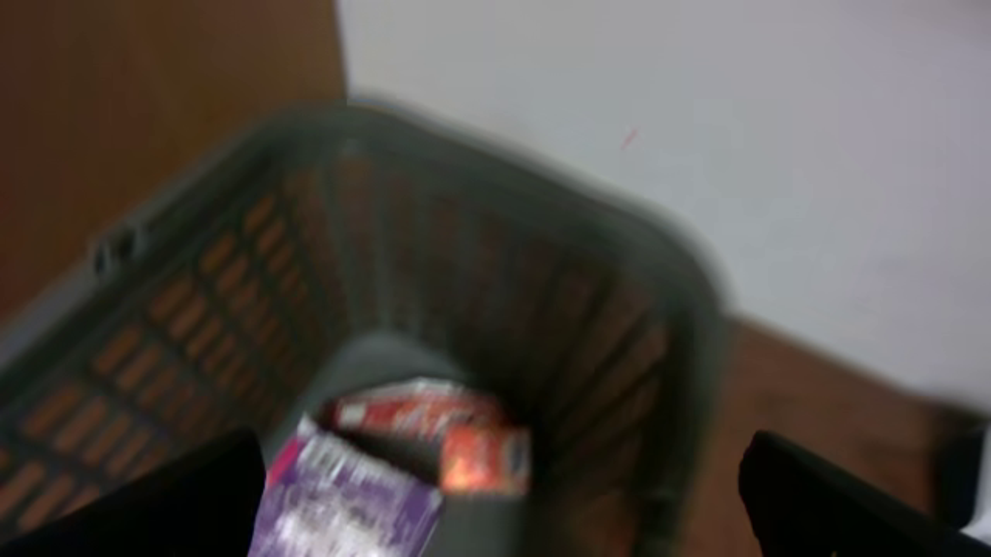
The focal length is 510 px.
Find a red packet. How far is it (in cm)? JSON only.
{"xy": [486, 451], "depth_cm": 41.9}
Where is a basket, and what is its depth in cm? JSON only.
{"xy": [360, 257], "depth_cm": 40.9}
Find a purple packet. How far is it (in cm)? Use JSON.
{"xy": [346, 508], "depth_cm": 35.9}
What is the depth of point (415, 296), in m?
0.434
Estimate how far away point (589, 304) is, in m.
0.337
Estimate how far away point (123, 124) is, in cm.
41.2
